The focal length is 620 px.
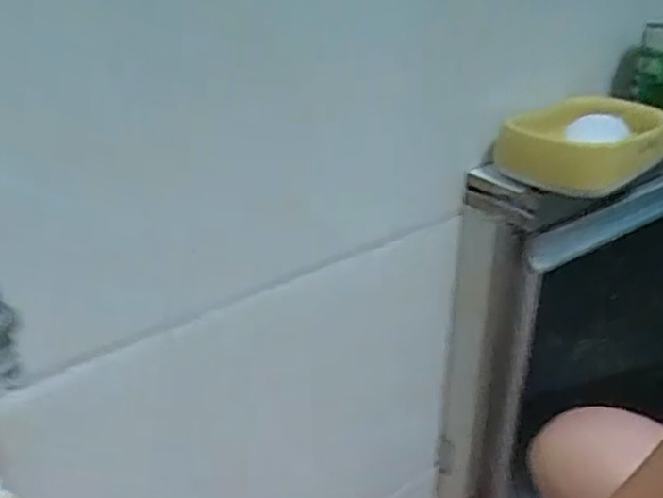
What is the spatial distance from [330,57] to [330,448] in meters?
0.376

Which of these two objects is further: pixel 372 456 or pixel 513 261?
pixel 372 456

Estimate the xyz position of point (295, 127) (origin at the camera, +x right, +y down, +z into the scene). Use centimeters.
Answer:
(-2.0, -6.7, 34.2)

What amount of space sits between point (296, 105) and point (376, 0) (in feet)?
0.291

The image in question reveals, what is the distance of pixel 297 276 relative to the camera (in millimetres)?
436

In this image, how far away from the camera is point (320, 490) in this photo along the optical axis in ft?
1.807

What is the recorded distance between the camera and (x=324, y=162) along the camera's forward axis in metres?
0.393

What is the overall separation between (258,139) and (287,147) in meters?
0.021

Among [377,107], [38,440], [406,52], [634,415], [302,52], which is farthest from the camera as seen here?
[634,415]

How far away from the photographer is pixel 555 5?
1.361 feet

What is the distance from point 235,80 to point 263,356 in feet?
0.742

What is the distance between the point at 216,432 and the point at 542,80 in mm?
362

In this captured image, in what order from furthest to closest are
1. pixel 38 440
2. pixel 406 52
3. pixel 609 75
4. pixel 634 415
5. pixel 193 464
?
pixel 609 75 > pixel 634 415 > pixel 193 464 > pixel 38 440 > pixel 406 52

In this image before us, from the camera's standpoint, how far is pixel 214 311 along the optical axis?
40.4 centimetres

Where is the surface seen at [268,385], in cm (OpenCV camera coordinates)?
(-4.8, 10.3, 46.8)

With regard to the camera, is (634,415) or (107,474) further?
(634,415)

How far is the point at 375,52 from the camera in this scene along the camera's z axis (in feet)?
0.933

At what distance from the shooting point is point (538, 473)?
1.751ft

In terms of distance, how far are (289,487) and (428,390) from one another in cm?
15.3

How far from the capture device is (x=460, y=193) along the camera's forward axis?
511 millimetres

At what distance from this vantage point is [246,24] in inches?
8.77

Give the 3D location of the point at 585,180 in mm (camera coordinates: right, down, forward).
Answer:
(180, -49, 441)
